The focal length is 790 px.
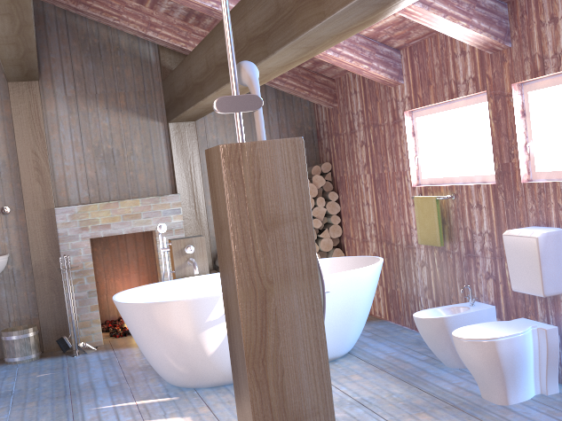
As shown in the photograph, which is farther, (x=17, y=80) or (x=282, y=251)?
(x=17, y=80)

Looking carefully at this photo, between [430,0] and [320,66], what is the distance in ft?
9.23

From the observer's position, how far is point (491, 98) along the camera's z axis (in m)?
4.74

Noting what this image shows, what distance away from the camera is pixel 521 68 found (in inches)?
173

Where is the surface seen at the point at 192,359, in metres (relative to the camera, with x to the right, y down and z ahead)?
(-0.57, 0.97, 5.19)

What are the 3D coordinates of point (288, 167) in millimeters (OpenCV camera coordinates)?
(22, -131, 2369)

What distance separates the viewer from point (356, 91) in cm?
692

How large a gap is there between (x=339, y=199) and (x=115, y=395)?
3122 mm

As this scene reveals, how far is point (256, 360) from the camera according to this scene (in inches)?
92.6

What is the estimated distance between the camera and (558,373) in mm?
4399

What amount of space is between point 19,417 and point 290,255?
356 cm

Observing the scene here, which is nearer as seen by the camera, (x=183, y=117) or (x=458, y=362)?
(x=458, y=362)

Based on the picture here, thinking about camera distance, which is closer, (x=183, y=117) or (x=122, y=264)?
(x=183, y=117)

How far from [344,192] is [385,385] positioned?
2983 millimetres

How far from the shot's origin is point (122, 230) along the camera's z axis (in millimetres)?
7418

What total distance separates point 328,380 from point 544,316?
2.48 m

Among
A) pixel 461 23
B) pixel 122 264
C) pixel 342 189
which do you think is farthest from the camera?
pixel 122 264

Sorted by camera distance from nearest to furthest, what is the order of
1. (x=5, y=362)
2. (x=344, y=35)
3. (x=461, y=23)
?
1. (x=344, y=35)
2. (x=461, y=23)
3. (x=5, y=362)

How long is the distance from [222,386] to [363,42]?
269cm

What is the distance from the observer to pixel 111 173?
7589 millimetres

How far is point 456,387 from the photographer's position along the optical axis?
181 inches

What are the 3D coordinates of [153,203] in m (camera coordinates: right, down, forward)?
(-1.19, -0.07, 7.49)

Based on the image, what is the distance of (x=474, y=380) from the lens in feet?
15.4
